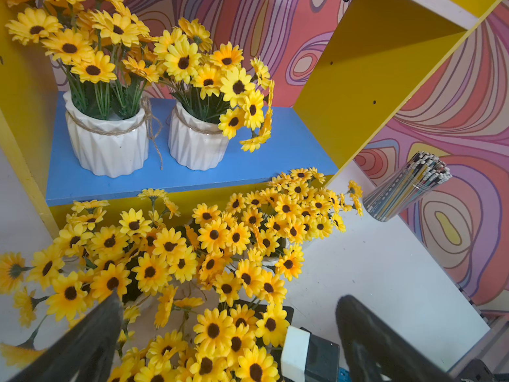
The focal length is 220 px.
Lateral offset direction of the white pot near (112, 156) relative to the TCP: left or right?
left

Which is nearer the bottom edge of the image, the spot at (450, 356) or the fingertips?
the spot at (450, 356)

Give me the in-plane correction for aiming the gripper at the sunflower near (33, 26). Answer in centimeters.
left by 16.3 cm / up by 11.4 cm

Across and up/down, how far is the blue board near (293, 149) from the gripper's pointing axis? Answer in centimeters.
right by 13.5 cm / down by 5.9 cm

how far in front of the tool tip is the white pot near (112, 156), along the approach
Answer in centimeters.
roughly 18.0 cm

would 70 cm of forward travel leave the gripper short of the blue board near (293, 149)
no

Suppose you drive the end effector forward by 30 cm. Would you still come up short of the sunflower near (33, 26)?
no

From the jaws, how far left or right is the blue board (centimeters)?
right by 13.5 cm

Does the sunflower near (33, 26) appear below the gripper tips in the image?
no

